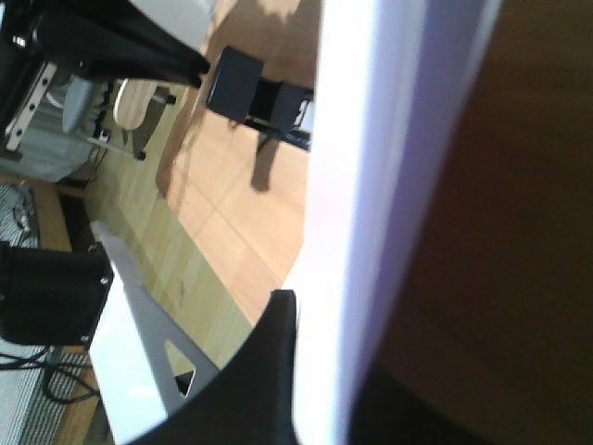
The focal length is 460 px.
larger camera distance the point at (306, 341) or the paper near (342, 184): point at (306, 341)
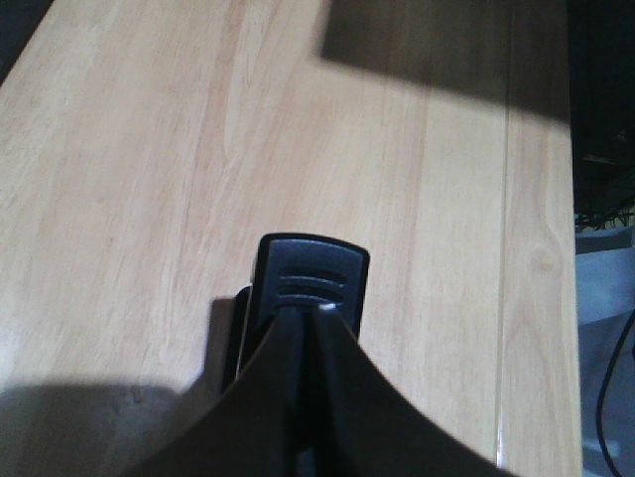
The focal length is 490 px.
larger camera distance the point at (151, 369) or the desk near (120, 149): desk near (120, 149)
